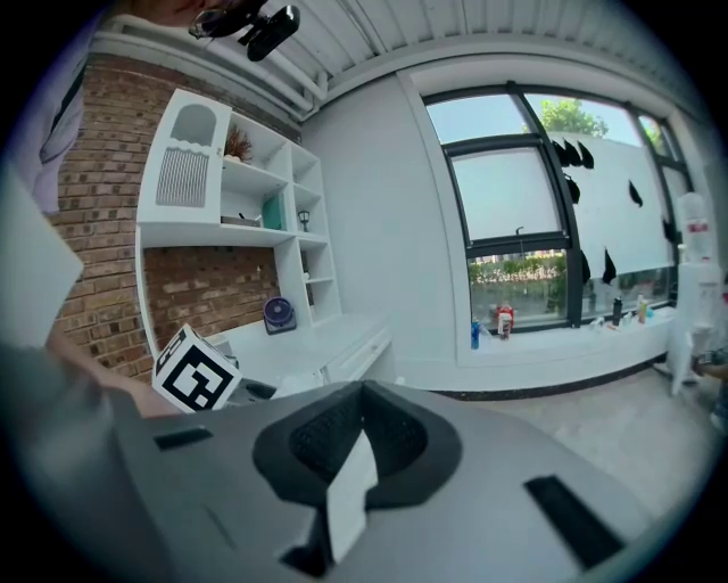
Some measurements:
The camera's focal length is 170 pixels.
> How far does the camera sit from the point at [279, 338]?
0.748 metres
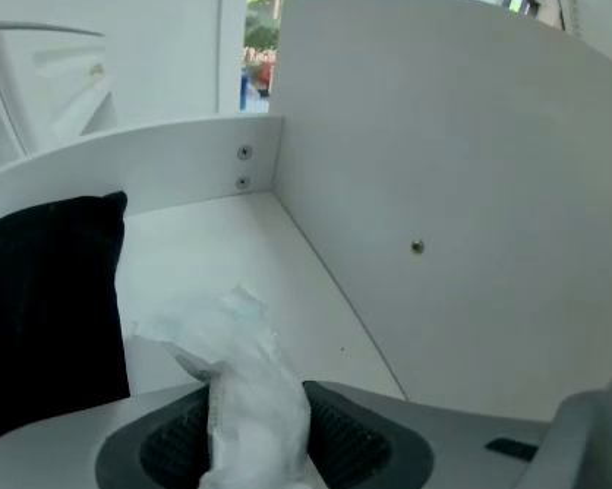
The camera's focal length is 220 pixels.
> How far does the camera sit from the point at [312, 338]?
0.146 metres
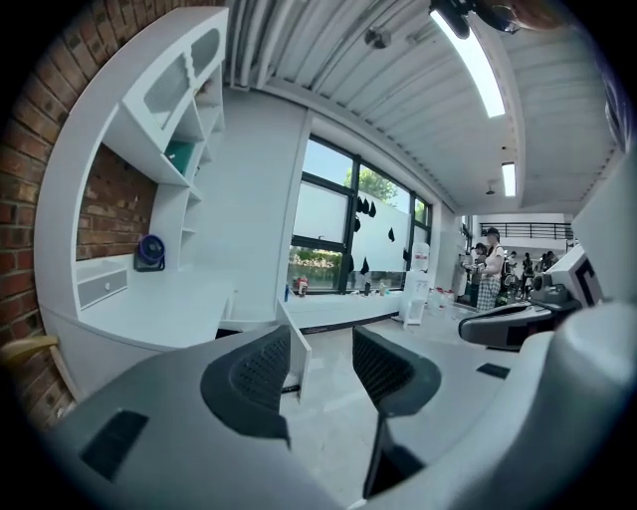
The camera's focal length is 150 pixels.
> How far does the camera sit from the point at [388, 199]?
2.551 metres
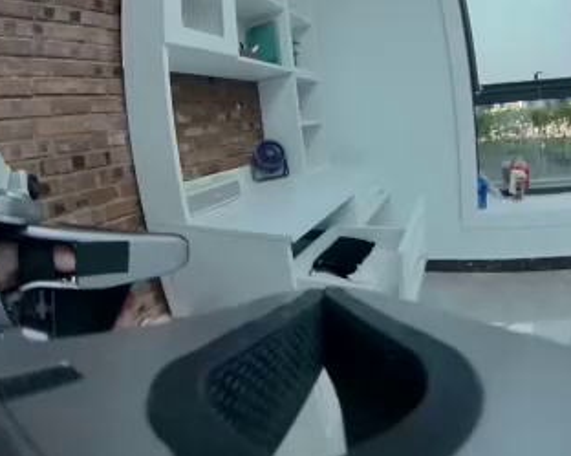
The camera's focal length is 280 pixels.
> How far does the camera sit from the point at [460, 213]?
1.396 metres
